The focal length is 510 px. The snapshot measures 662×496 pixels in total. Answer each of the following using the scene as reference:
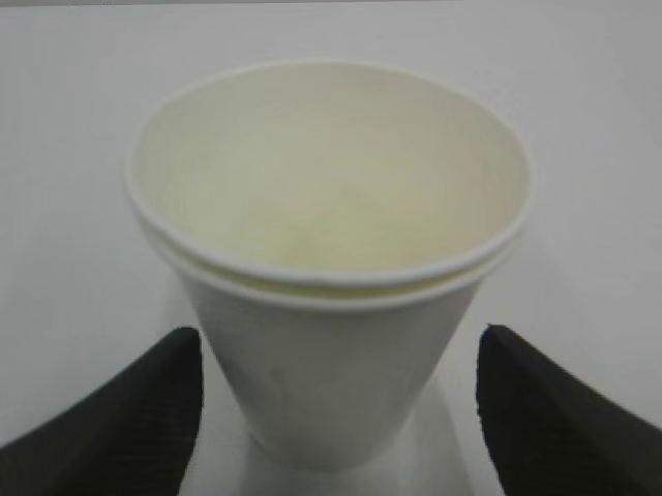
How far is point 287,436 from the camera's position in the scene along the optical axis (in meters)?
0.12

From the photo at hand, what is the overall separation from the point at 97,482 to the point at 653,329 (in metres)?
0.18

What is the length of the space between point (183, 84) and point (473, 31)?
7.89 inches

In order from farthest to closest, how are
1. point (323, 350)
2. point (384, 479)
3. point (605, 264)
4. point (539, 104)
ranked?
point (539, 104)
point (605, 264)
point (384, 479)
point (323, 350)

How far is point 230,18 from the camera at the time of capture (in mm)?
367

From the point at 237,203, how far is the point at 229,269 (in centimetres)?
4.8

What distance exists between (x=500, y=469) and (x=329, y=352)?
47mm

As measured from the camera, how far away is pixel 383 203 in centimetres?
14.1

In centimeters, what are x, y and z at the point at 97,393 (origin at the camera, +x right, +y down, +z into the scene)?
(-4.0, 2.8, 8.9)

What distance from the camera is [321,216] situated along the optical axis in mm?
147

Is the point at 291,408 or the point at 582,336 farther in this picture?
the point at 582,336

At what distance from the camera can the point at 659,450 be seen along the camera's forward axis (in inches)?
2.78

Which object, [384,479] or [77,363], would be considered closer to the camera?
[384,479]

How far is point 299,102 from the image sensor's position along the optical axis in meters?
0.13

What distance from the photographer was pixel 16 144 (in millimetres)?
249

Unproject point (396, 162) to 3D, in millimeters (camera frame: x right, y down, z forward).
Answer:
(17, -18, 132)

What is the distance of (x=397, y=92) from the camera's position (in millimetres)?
123
